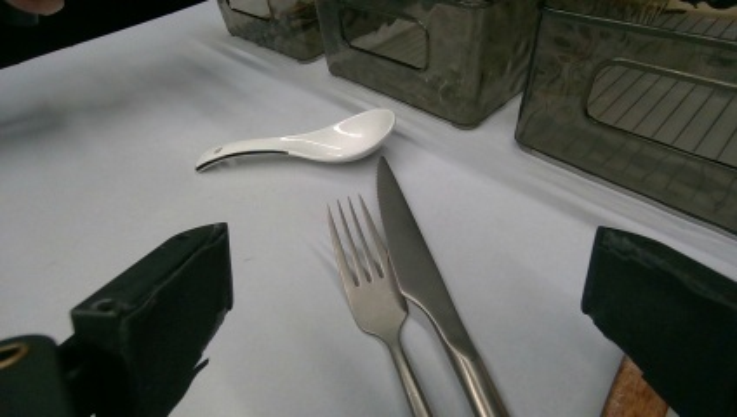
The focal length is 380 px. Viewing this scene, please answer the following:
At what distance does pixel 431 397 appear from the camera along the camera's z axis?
0.134 m

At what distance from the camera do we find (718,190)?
0.526ft

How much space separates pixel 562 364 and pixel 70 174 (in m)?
0.323

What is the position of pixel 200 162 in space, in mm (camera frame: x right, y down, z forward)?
(-109, -30, 246)

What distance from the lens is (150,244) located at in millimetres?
208

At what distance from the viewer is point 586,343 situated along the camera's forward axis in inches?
5.53

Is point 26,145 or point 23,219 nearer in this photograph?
point 23,219

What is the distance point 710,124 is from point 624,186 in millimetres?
80

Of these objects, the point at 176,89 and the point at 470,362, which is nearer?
the point at 470,362

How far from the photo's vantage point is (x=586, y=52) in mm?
167

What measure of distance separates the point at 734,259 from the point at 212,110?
0.330 m

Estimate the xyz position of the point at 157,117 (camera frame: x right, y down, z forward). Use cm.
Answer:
(-17.4, -7.5, 31.0)

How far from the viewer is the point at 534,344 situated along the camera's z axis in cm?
14.3

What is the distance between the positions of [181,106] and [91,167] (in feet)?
0.277

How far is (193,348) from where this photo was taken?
70 millimetres

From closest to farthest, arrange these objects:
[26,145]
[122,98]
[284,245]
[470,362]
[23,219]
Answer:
[470,362] → [284,245] → [23,219] → [26,145] → [122,98]

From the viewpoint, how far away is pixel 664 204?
0.587 ft

